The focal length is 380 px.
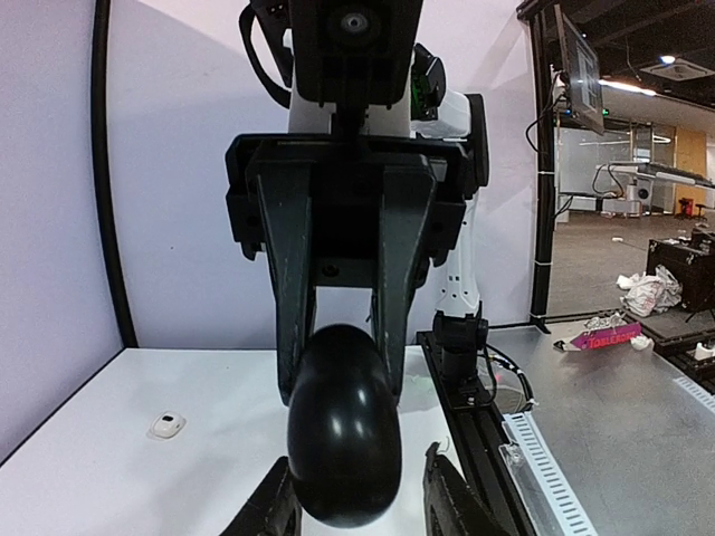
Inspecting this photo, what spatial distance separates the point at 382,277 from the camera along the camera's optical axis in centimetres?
12.2

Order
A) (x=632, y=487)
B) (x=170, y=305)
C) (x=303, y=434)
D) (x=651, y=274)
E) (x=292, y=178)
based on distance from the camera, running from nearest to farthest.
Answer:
(x=303, y=434) < (x=292, y=178) < (x=632, y=487) < (x=170, y=305) < (x=651, y=274)

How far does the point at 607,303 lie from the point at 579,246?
7.204ft

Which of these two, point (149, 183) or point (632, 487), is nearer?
point (632, 487)

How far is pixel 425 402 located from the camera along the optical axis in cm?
59.7

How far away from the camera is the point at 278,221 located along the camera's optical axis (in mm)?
125

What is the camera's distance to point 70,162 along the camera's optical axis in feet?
2.200

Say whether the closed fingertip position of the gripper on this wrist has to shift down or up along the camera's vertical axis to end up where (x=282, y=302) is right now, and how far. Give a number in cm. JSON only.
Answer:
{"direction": "up", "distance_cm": 4.4}

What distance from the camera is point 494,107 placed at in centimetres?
73.2

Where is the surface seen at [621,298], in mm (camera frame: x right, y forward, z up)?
(2373, 2763, -252)

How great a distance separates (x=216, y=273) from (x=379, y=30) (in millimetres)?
813

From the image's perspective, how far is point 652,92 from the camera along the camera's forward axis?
3969 mm

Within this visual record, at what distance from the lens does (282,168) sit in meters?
0.135

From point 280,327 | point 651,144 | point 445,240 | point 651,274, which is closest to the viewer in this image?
point 280,327

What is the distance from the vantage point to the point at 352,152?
145 mm

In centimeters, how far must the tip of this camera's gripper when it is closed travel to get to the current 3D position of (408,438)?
46.7

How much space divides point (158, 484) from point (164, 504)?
4.2 centimetres

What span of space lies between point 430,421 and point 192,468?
0.356 m

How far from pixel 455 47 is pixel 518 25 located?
17.1 centimetres

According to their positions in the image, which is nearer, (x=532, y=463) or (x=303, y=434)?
(x=303, y=434)

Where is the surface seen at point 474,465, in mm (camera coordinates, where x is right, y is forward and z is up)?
(163, 440, -256)

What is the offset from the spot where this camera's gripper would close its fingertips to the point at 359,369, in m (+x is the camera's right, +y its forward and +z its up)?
(0.000, 0.001, 0.029)

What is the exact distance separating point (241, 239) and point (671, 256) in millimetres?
3651

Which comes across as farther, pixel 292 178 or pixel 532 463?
pixel 532 463

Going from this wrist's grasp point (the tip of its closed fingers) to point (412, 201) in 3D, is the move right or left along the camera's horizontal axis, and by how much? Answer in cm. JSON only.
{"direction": "right", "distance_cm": 2.0}

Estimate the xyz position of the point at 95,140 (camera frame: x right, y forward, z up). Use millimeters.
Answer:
(-606, 740, 309)

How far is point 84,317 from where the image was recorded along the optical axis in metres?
0.723
